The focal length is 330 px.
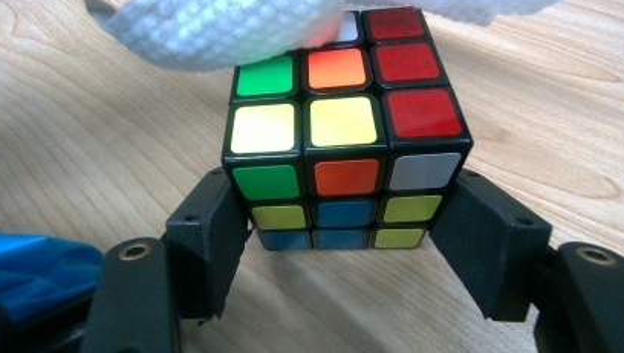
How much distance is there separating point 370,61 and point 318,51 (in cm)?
1.4

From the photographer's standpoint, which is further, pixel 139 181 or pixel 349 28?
pixel 139 181

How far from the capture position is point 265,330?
105mm

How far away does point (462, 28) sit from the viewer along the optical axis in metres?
0.184

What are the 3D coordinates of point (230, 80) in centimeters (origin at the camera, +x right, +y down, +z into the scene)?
(-4.3, -5.1, 17.4)

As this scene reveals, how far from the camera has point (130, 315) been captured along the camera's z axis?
0.159 ft

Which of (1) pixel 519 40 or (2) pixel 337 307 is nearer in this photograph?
(2) pixel 337 307

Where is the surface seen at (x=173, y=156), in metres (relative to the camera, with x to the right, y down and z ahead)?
(-0.062, -0.009, 0.148)

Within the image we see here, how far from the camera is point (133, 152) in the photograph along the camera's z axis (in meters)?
0.151

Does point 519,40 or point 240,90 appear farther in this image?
point 519,40

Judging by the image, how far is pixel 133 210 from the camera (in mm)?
134

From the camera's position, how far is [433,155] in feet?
0.226

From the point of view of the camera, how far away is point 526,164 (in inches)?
5.18

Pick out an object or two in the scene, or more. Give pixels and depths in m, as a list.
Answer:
- puzzle cube (343, 129): 0.071 m

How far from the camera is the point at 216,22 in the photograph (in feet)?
0.281

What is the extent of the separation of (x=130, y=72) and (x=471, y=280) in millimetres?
195

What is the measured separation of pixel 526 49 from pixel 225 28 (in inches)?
6.22

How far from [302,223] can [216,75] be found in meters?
0.121
